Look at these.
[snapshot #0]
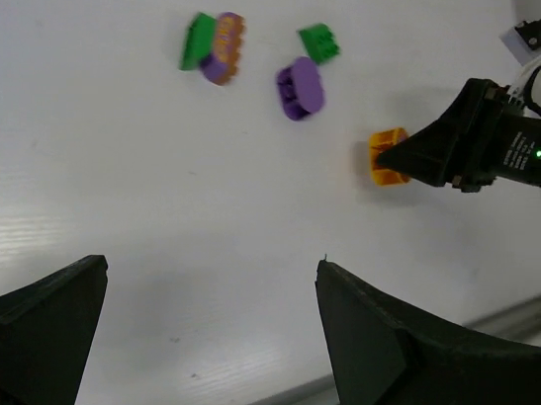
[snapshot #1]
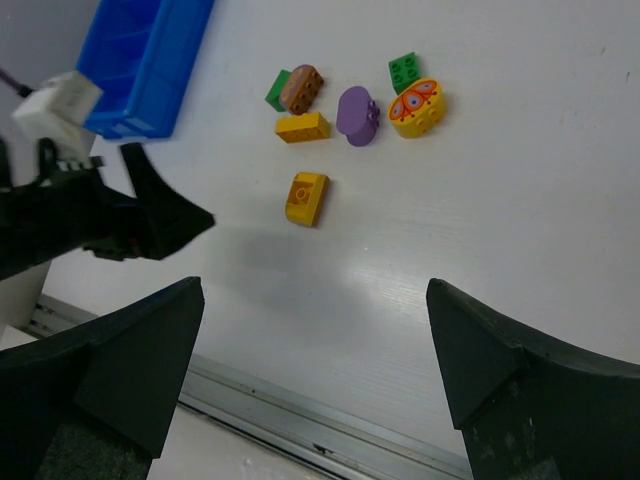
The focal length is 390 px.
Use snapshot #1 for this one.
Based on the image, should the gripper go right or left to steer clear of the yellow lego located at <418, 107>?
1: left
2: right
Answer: 1
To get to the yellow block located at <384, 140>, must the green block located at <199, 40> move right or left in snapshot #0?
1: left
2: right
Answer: 2
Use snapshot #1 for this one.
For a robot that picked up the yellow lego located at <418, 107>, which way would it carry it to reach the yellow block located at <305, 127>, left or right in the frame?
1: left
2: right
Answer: 1
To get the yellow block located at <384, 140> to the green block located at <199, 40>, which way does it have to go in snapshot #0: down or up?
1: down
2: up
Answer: 2
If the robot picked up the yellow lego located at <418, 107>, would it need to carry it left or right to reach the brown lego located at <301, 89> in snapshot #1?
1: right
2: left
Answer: 2
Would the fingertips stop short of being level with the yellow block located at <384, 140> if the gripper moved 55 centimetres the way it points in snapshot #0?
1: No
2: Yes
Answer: 1
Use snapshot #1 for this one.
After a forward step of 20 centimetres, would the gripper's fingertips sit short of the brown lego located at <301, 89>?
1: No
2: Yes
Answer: 2
